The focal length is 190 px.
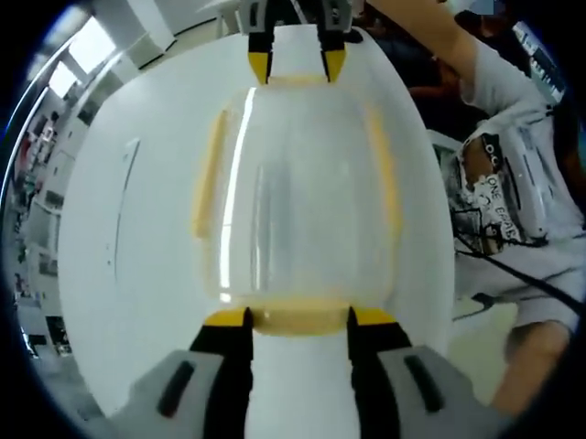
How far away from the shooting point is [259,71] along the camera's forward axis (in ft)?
0.483

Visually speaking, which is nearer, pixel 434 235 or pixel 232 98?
pixel 434 235

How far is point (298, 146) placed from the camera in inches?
8.30

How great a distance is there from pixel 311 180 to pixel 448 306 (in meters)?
0.242

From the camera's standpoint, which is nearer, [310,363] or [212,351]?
[212,351]

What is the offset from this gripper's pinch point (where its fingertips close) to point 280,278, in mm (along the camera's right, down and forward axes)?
(-13, 8, 57)

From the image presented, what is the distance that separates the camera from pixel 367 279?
7.18 inches

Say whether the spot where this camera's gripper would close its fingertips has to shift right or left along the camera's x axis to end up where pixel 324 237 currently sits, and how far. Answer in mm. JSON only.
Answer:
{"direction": "right", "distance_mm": 30}

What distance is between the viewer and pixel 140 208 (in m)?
0.246

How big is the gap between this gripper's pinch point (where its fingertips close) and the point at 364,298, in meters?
0.094

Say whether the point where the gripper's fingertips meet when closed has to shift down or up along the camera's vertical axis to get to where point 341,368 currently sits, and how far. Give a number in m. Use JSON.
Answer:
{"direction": "down", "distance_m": 0.126}

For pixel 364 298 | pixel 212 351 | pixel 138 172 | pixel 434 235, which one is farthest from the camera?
pixel 138 172

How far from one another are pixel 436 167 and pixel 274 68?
1.112 ft

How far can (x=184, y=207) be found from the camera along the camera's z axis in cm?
23.6

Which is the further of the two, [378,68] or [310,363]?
[378,68]

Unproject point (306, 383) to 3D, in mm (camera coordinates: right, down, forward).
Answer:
(12, 201, 170)

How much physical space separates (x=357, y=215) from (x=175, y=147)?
0.303 meters

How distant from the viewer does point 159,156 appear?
0.873 feet

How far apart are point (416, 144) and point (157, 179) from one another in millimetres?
410

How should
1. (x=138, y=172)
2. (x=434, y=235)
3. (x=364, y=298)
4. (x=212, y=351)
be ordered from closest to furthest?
(x=212, y=351)
(x=364, y=298)
(x=434, y=235)
(x=138, y=172)

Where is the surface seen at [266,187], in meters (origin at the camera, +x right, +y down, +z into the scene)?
(-0.031, -0.032, 0.202)

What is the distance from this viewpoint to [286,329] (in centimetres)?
10.3

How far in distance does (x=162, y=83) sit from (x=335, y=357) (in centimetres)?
70.7

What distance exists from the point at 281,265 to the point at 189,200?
159 millimetres

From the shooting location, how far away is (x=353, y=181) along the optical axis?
0.656ft

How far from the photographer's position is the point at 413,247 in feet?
0.651

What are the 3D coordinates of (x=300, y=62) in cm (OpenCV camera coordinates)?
(0.8, -30.9, 29.1)
